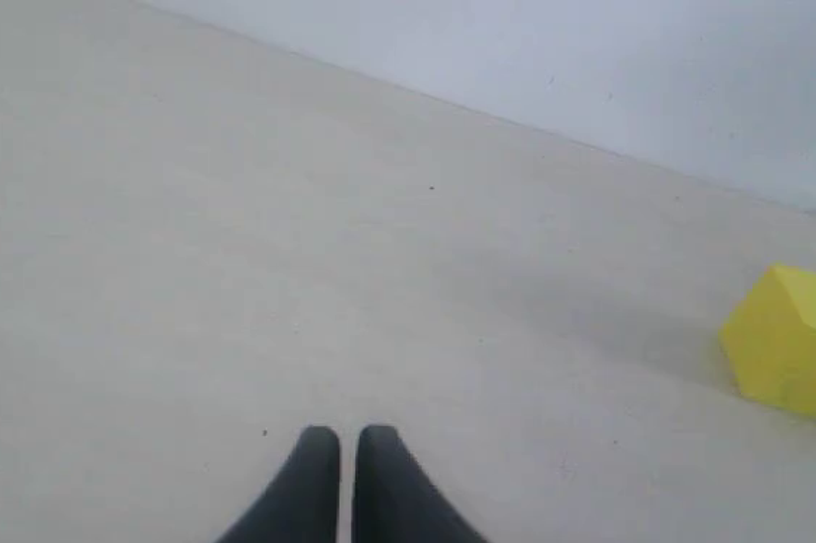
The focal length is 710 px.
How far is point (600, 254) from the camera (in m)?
0.511
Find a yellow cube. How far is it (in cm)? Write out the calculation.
Location: (779, 340)
Opposite edges: (769, 266), (769, 405)
Size in pixels = 405 - 266 = 139 px
Actual size: about 8.2 cm
Depth = focal length * actual size / size in pixels = 710 * 8.2 / 139 = 41.9 cm
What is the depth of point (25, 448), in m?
0.284
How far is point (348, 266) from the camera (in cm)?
42.9
